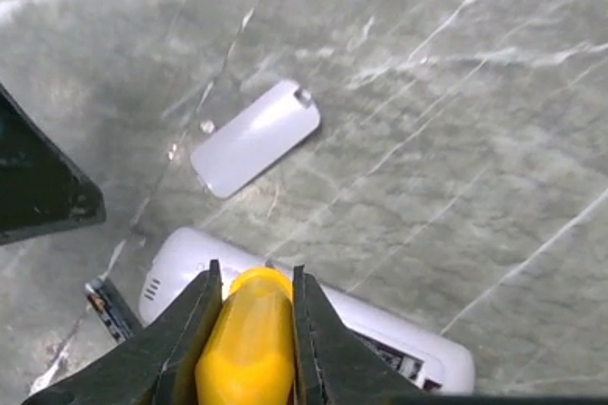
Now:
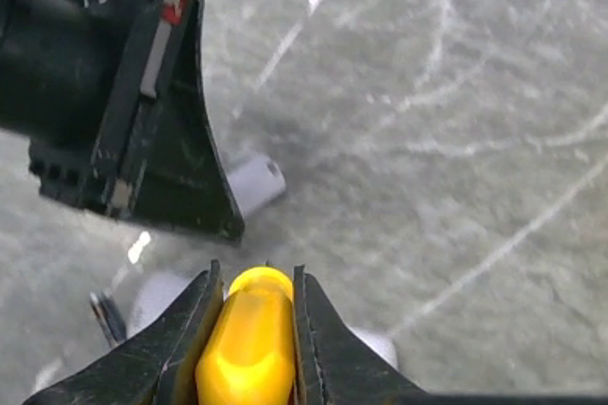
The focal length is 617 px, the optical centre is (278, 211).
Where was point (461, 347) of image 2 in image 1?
[555, 323]
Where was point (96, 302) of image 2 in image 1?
[91, 292]
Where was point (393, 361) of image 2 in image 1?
[470, 346]
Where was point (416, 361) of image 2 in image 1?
[499, 342]
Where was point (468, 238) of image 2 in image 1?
[560, 179]
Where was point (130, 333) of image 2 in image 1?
[139, 327]
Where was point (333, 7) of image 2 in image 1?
out of view
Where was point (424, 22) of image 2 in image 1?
out of view
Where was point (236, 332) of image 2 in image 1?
moved
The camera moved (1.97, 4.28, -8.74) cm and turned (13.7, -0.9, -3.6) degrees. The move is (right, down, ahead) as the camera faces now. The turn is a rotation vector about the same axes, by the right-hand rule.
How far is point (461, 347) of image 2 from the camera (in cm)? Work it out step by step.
Same point in image 1: (555, 323)
Lens distortion: small
Without the rotation = (555, 323) rotated by (-13.7, 0.9, 3.6) degrees = (577, 507)
Parallax in y = 507 - 347 = 160 px
Pixels from centre = 507 - 211 = 296 px
Depth = (focal length * move down - pixels from centre * move ahead) / parallax = (617 * 4.28 - 296 * (-8.74)) / 160 = (2640.76 - (-2587.04)) / 160 = 5227.8 / 160 = 32.7 cm
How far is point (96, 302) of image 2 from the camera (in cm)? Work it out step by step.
Same point in image 1: (91, 292)
Lens distortion: small
Without the rotation = (91, 292) rotated by (-13.7, 0.9, 3.6) degrees = (81, 436)
Parallax in y = 436 - 302 = 134 px
Pixels from centre = 436 - 211 = 225 px
Depth = (focal length * move down - pixels from centre * move ahead) / parallax = (617 * 4.28 - 225 * (-8.74)) / 134 = (2640.76 - (-1966.5)) / 134 = 4607.26 / 134 = 34.4 cm
